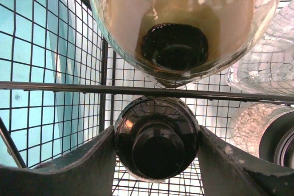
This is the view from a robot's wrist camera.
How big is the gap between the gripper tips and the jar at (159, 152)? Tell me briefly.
The gap between the jaw tips and the jar at (159, 152) is about 4.8 centimeters.
